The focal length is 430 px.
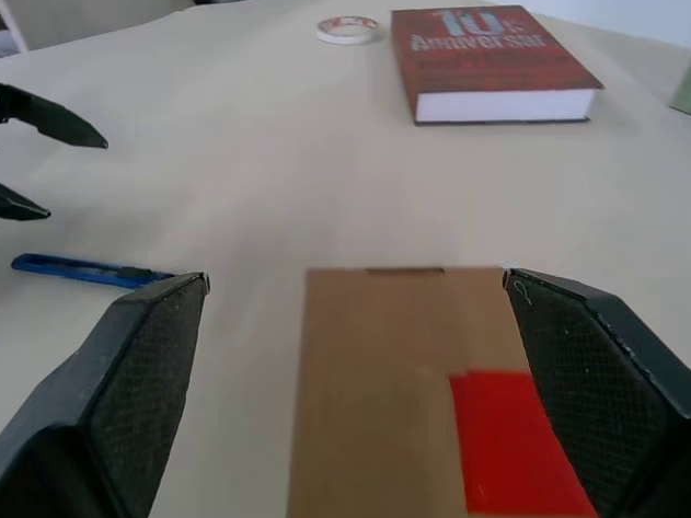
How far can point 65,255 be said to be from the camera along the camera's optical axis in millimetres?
286

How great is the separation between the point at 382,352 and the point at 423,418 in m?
0.030

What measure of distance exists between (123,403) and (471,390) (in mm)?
126

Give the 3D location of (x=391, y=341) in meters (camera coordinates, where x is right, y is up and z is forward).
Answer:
(0.018, -0.033, 0.173)

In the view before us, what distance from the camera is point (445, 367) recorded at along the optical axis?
0.164 m

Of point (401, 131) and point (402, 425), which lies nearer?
point (402, 425)

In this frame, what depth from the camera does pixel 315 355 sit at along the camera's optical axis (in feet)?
0.557

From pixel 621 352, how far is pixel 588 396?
0.037ft

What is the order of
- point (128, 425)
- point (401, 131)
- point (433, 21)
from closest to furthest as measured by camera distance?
1. point (128, 425)
2. point (401, 131)
3. point (433, 21)

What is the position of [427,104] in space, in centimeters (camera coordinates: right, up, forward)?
(7.5, 14.2, 39.5)

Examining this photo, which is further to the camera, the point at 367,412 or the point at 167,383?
the point at 367,412

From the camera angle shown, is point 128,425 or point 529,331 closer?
point 128,425

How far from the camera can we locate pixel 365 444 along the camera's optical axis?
5.61 inches

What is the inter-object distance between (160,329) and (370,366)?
0.104 m

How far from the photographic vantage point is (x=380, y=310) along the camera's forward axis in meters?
0.184

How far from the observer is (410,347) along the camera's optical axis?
17.0 centimetres

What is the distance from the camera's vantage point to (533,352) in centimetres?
9.0

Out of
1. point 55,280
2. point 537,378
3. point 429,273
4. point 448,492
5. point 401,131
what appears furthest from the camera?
point 401,131

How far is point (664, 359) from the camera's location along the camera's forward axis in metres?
0.062

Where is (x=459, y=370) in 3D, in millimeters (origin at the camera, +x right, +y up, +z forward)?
(43, -42, 163)

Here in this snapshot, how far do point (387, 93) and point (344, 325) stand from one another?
35.2 centimetres

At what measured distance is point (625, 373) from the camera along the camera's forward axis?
63mm

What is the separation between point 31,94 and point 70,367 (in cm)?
31.4
